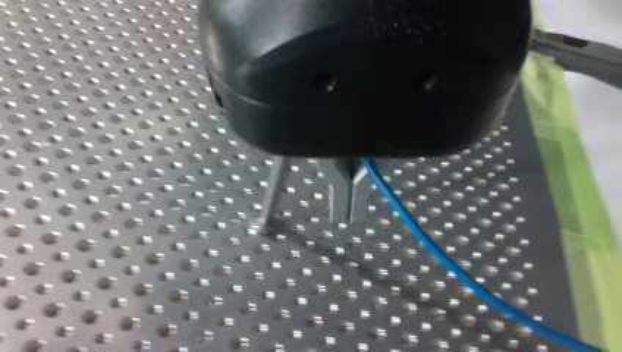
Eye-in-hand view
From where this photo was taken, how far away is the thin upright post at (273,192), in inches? 10.6in.
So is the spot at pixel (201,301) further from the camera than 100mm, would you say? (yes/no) Yes.
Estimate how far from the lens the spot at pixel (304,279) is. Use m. 0.280m.
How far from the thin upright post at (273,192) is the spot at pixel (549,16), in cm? 46.5cm.
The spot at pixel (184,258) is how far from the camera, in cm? 27.0cm.
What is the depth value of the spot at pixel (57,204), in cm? 27.3cm.
